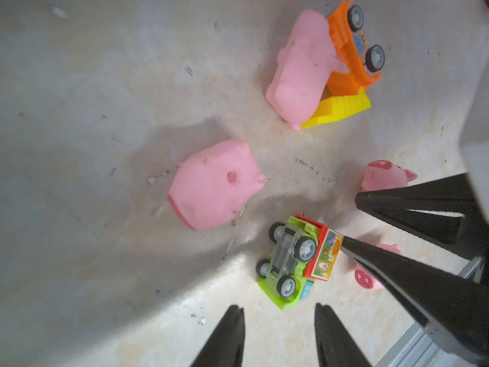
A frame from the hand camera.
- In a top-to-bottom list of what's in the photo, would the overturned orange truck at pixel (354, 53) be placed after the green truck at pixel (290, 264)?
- No.
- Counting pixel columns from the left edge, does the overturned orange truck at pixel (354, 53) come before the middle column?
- No.
